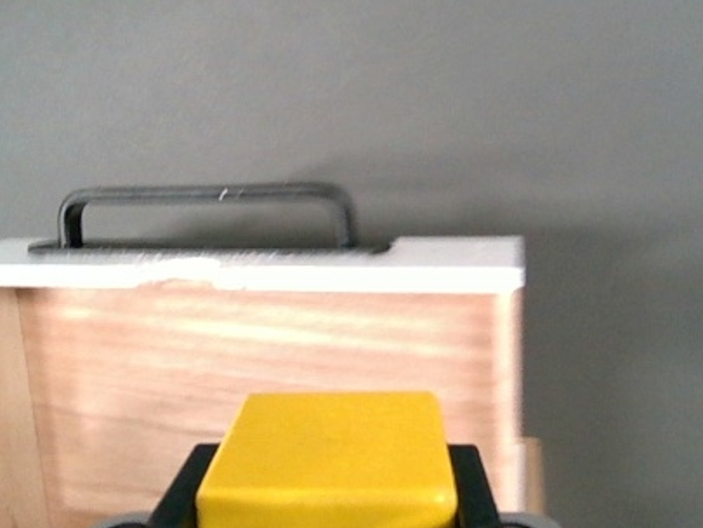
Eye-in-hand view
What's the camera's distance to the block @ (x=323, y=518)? Looking through the camera, the block @ (x=323, y=518) is about 12.8 centimetres away.
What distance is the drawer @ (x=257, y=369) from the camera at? From the lens, the drawer @ (x=257, y=369) is about 38.6 centimetres away.
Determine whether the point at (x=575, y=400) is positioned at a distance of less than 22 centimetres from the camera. No
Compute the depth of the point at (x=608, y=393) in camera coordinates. The depth of the point at (x=608, y=393) is 46.3 centimetres.
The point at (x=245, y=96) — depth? The point at (x=245, y=96) lies at roughly 46.0 centimetres from the camera.
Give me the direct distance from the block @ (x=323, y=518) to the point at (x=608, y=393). The direct distance between the block @ (x=323, y=518) and the point at (x=608, y=393) works out to 38.4 centimetres.
